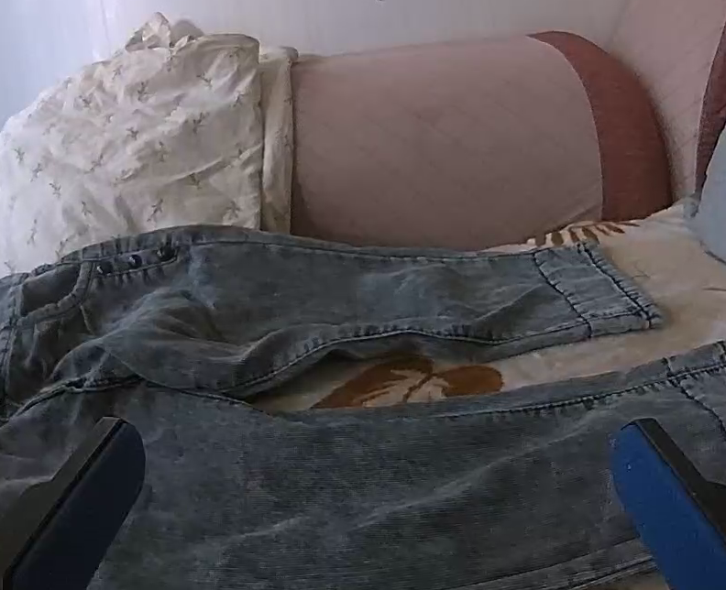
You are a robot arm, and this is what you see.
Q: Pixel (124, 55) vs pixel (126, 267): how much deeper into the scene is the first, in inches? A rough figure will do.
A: 4 inches
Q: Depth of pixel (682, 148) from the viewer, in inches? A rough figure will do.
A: 23 inches
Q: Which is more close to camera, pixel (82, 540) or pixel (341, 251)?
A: pixel (82, 540)
